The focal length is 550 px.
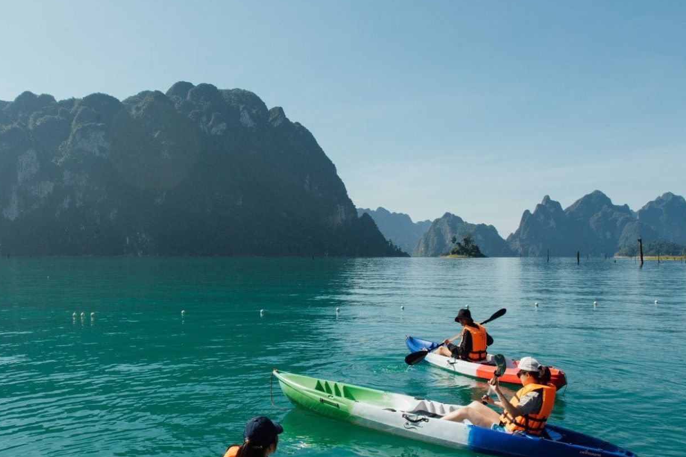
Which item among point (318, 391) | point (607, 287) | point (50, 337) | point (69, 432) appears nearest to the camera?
point (69, 432)

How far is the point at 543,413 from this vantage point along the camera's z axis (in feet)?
37.7

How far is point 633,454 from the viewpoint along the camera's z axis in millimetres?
11004

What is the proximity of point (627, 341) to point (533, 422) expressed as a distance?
58.3ft

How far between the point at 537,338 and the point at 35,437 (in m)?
23.3

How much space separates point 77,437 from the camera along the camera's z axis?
1204 cm

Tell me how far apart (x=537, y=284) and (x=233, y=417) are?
62156 millimetres

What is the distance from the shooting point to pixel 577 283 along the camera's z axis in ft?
237

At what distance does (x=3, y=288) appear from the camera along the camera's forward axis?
47370 mm

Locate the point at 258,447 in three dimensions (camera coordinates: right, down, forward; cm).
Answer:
(-101, 261, 630)

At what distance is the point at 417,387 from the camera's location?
59.8 feet

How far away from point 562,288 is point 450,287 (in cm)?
1248

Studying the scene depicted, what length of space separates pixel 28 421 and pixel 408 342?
1507 cm

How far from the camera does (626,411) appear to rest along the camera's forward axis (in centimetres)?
1555

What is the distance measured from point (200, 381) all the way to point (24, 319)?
1776 cm

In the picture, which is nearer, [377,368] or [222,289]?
[377,368]

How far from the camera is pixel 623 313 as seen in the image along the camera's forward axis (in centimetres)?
3824

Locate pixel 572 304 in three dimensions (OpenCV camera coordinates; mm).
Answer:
(17704, 6092, 45032)

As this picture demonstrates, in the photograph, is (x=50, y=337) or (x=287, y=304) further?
(x=287, y=304)

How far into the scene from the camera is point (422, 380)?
755 inches

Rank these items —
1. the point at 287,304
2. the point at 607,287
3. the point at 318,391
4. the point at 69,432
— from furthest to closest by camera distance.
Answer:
the point at 607,287 → the point at 287,304 → the point at 318,391 → the point at 69,432

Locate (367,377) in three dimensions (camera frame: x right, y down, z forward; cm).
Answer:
(80, 527, 1920)
